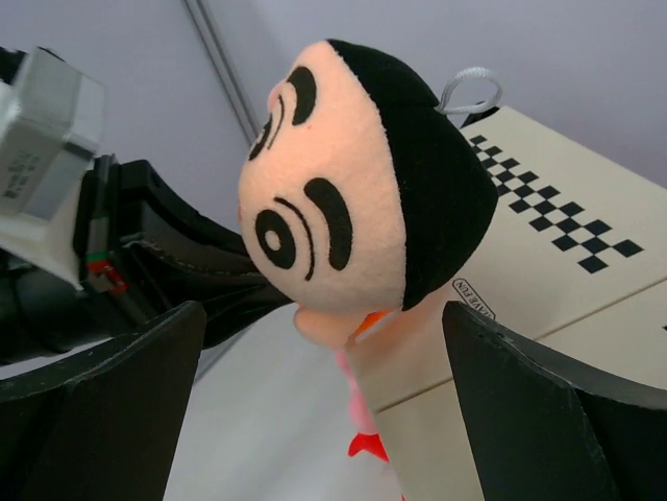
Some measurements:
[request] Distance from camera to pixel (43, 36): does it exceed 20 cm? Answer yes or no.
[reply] Yes.
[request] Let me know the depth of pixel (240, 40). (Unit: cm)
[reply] About 67.1 cm.
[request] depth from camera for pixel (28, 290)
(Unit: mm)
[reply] About 173 mm.
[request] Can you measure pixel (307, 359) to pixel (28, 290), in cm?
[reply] About 64.4 cm.
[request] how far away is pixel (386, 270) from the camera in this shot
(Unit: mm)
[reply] About 133 mm.
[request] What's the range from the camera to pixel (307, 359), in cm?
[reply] About 78.4 cm.
